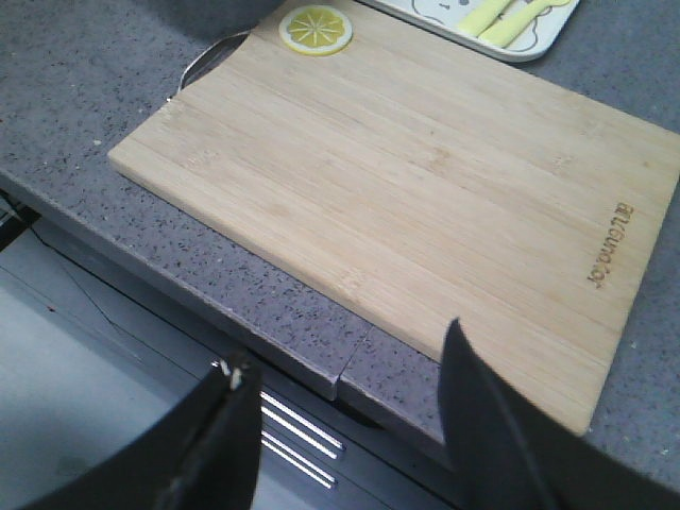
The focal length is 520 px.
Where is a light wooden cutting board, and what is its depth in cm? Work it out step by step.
Position in the image: (428, 183)
Edge pixels: (215, 70), (637, 289)
Size in pixels = sqrt((637 - 215)^2 + (289 - 70)^2) = 475 px
Actual size: about 32.0 cm
Distance = focal length * actual size / size in pixels = 520 * 32.0 / 475 = 35.0 cm
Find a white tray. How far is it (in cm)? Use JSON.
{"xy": [529, 43], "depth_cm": 44.3}
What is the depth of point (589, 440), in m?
0.28
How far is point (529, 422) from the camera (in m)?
0.08
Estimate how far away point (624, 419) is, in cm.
28.8
